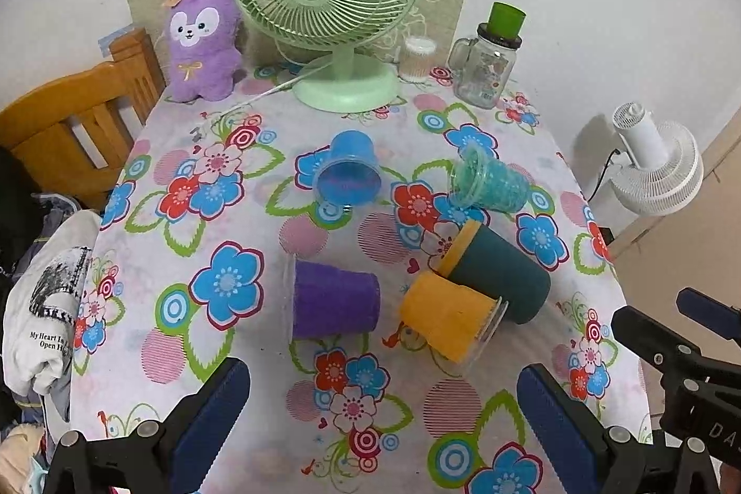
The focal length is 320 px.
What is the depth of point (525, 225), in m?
0.382
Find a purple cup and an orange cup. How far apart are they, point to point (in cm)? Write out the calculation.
Purple cup: pixel (334, 300), depth ≈ 25.1 cm
Orange cup: pixel (447, 322), depth ≈ 26.0 cm
Gap in the image plane ≈ 9.4 cm
Depth gap = 26.0 - 25.1 = 0.9 cm
Distance = √(gap in the image plane² + depth gap²) = √(9.4² + 0.9²) = 9.4 cm
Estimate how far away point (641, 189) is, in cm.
56.3
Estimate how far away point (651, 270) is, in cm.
101.0
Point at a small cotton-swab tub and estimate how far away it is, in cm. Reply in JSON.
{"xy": [416, 58], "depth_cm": 45.3}
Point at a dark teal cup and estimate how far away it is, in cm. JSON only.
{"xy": [499, 278], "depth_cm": 28.9}
